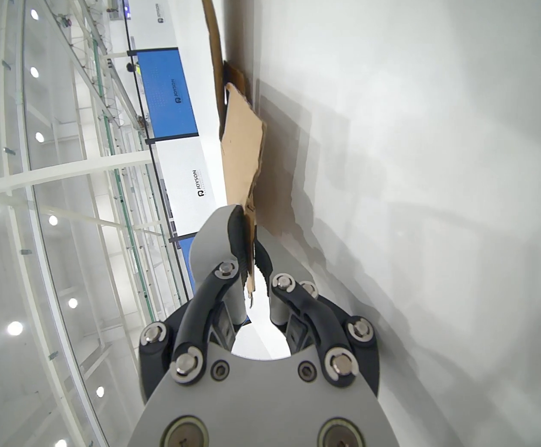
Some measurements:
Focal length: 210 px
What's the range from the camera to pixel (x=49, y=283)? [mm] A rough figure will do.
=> 2800 millimeters
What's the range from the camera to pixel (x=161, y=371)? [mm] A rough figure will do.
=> 59 millimeters
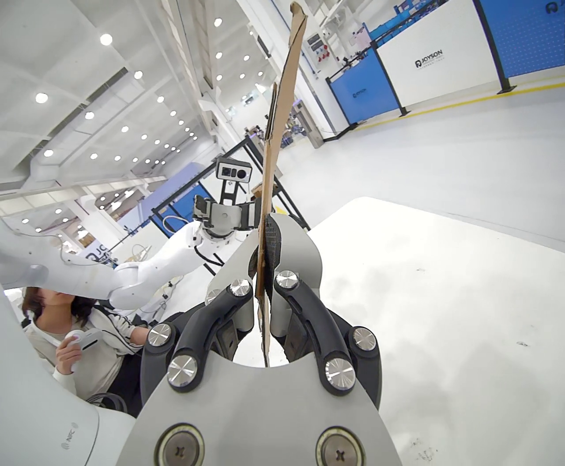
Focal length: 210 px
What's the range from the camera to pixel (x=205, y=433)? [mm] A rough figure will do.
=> 46 millimeters
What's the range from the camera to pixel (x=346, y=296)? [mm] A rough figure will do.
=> 433 millimeters
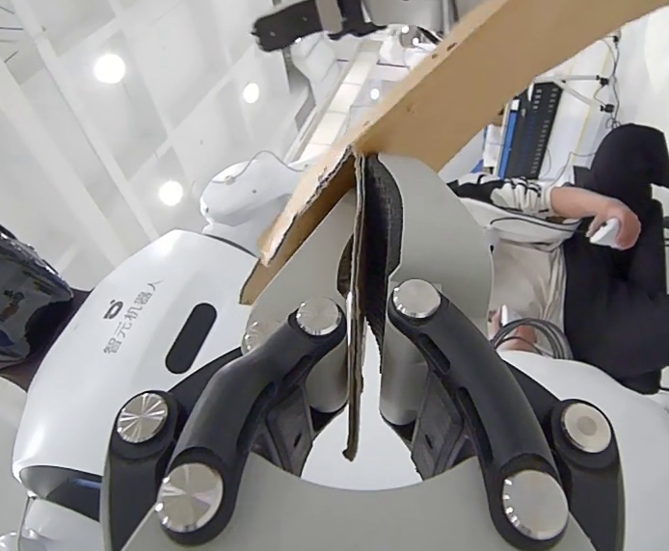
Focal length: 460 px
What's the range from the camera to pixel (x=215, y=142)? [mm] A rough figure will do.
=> 4108 millimeters
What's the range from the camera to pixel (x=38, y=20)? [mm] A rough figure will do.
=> 2658 millimeters
